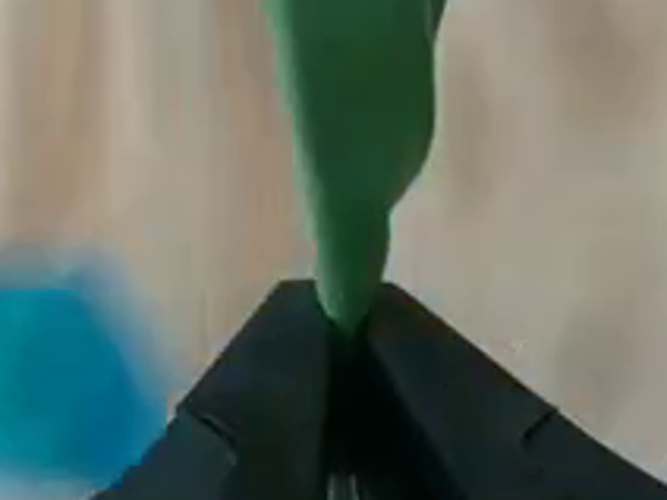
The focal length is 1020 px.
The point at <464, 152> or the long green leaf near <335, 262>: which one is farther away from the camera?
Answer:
point at <464, 152>
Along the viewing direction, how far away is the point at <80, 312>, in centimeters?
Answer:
31.2
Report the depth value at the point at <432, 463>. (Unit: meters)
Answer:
0.073
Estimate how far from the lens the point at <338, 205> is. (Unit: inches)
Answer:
4.0
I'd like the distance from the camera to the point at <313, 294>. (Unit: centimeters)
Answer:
10.2
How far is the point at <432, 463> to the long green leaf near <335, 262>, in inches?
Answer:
1.3
